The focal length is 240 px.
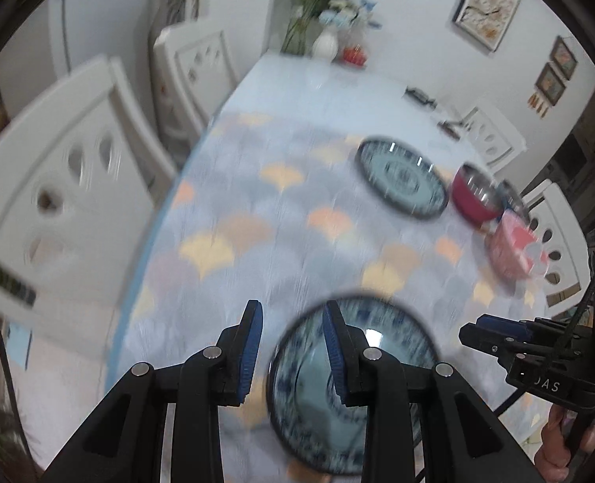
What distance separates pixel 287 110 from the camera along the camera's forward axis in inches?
17.20

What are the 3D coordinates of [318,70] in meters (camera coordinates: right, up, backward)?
(0.075, 0.567, -0.653)

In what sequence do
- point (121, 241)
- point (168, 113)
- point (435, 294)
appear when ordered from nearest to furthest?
point (435, 294)
point (121, 241)
point (168, 113)

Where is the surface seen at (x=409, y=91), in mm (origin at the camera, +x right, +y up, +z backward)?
(440, 583, -737)

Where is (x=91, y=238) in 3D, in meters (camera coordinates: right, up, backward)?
(-0.276, 0.005, -0.237)

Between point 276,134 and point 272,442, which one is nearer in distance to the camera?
point 272,442

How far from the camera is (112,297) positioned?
0.887 ft

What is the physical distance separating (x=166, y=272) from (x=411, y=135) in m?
0.589

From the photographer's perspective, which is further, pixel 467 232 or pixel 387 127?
pixel 387 127

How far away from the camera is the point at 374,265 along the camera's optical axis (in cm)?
26.7

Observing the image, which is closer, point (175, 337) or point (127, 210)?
point (175, 337)

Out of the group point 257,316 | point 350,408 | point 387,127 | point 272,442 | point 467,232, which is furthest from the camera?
point 387,127

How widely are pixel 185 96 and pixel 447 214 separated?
556 millimetres

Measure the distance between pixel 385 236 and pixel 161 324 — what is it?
10.69 inches

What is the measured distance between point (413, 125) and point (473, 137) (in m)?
0.432

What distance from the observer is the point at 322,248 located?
26.3 centimetres

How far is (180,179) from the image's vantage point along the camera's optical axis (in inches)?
10.60

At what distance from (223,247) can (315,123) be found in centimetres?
31.5

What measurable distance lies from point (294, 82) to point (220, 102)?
0.708 ft

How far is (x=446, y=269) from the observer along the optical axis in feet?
0.958

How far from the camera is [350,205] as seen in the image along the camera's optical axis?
31.0 cm

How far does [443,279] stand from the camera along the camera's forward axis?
28.1cm

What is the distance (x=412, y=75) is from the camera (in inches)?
31.51
